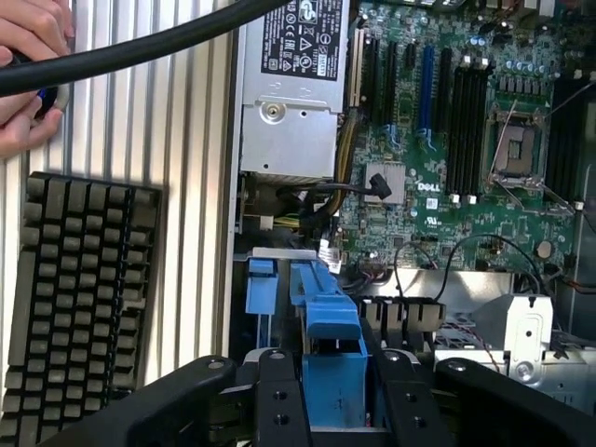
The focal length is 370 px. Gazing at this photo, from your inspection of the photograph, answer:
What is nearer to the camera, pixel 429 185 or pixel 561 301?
pixel 429 185

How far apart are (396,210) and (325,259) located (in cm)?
12.0

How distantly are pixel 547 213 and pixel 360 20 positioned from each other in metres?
0.314

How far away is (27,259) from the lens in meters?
0.353

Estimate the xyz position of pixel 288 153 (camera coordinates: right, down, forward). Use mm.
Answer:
(-6, -50, 244)

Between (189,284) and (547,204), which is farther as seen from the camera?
(547,204)

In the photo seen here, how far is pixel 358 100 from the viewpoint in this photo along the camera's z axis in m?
0.387

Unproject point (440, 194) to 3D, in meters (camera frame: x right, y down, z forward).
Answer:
(0.162, -0.038, 0.417)

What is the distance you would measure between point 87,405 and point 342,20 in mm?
418

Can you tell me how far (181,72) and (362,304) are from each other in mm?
306

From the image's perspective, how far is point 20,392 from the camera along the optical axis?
0.361m

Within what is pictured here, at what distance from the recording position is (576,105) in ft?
1.393

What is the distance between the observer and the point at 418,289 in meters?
0.428

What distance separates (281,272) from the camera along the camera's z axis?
10.46 inches

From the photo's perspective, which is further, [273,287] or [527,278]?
[527,278]

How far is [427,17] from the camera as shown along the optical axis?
40.0cm

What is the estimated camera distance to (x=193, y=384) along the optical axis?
0.092 metres
